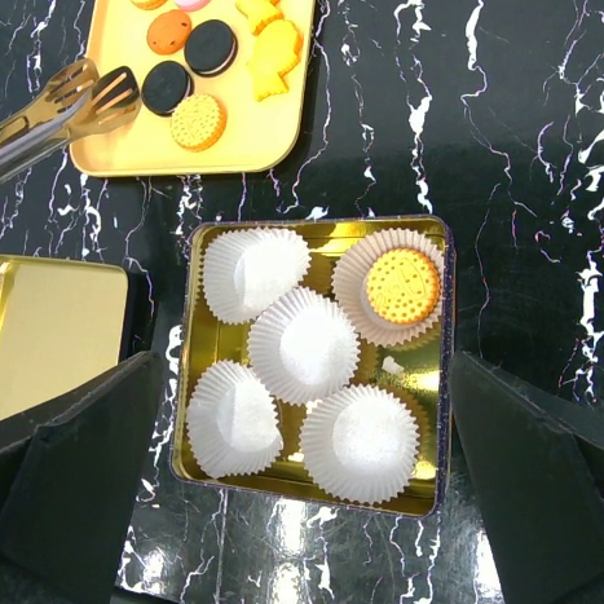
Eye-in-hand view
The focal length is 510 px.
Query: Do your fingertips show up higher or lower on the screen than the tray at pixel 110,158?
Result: lower
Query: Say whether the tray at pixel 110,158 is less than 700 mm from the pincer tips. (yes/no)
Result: yes
